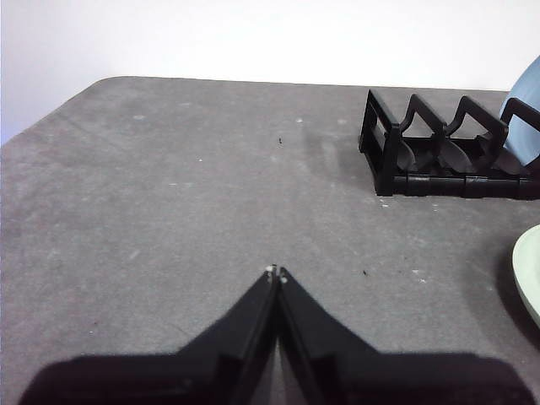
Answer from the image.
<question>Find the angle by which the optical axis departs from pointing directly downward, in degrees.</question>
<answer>56</answer>
